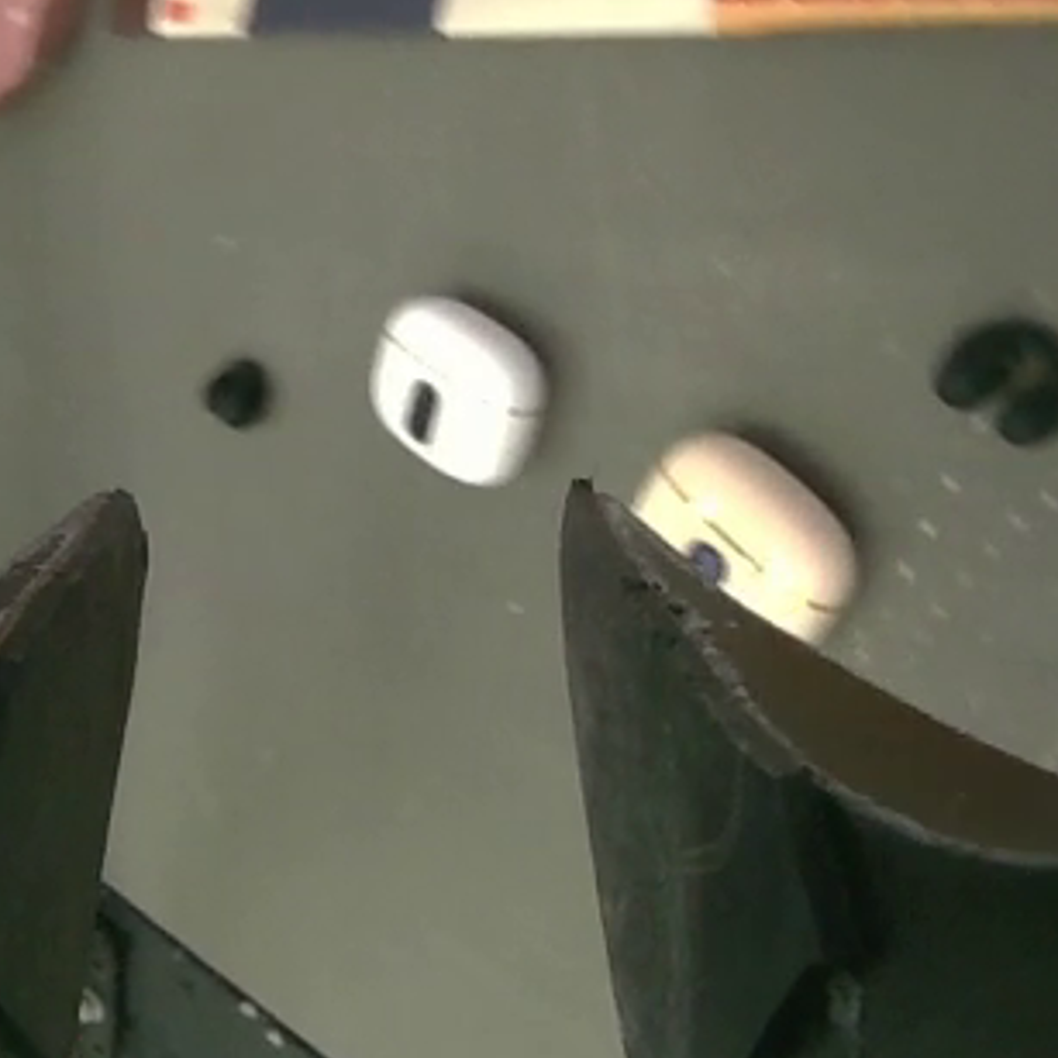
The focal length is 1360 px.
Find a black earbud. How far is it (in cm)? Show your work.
Location: (1004, 377)
Edges: (988, 418), (1045, 324)
Span in the image = sqrt((1045 - 988)^2 + (418 - 324)^2) = 110 px
Real span ≈ 2.3 cm
Depth = focal length * real span / span in the image = 1360 * 2.3 / 110 = 28.4 cm
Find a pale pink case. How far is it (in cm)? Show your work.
Location: (749, 532)
Edges: (667, 455), (847, 605)
Span in the image = sqrt((847 - 667)^2 + (605 - 455)^2) = 234 px
Real span ≈ 5.3 cm
Depth = focal length * real span / span in the image = 1360 * 5.3 / 234 = 30.8 cm
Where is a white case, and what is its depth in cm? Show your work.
Location: (460, 387)
Edges: (377, 350), (541, 432)
Span in the image = sqrt((541 - 377)^2 + (432 - 350)^2) = 183 px
Real span ≈ 5.4 cm
Depth = focal length * real span / span in the image = 1360 * 5.4 / 183 = 40.1 cm
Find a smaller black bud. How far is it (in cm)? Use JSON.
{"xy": [236, 394], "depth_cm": 46.4}
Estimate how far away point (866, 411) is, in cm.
31.0
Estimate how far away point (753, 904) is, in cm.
7.5
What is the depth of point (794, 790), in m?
0.073
